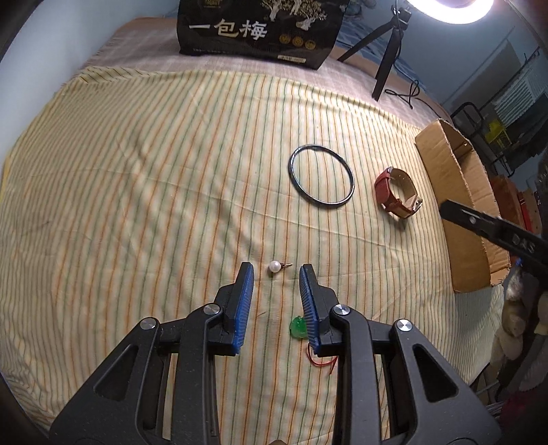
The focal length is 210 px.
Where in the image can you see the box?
(458, 191)

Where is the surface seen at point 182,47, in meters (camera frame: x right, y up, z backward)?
(-0.141, 0.258, -0.222)

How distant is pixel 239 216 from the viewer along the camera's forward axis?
16.0 cm

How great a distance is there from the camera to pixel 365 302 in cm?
16.2

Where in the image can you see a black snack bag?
(257, 30)

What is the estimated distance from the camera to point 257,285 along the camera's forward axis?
146 millimetres

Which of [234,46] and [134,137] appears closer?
[134,137]

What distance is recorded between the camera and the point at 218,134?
18.2 centimetres

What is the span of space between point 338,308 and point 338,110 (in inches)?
9.88

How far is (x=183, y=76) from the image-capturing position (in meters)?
0.20

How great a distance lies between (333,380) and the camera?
0.13m

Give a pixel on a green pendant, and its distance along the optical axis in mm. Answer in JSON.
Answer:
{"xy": [296, 327], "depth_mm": 142}

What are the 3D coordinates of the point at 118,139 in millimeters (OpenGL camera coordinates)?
(-147, 72, -150)

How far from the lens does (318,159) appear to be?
0.669ft

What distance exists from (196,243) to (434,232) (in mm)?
275

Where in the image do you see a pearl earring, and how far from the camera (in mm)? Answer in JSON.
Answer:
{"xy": [275, 267], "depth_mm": 152}

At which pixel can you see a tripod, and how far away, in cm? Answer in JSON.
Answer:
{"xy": [387, 51], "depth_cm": 25.0}

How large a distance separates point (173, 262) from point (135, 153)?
0.10 metres

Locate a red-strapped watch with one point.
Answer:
(397,193)

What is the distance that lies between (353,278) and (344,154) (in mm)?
132

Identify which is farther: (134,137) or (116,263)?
(134,137)

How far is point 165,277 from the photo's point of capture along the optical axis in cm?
12.9

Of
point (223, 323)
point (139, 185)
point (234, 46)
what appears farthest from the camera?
point (234, 46)
